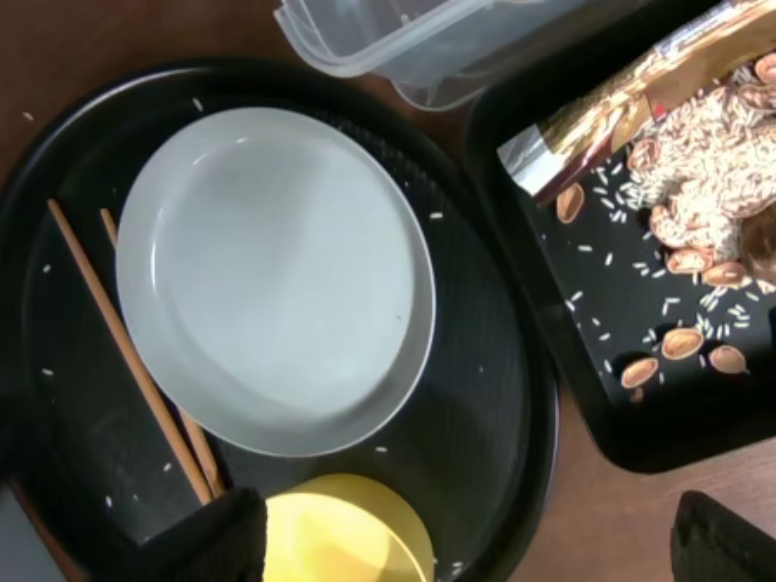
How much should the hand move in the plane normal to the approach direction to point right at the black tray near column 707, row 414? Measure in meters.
0.117 to the right / 0.088 down
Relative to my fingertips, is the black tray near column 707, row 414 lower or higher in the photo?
higher
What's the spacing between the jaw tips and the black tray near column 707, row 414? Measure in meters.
0.215
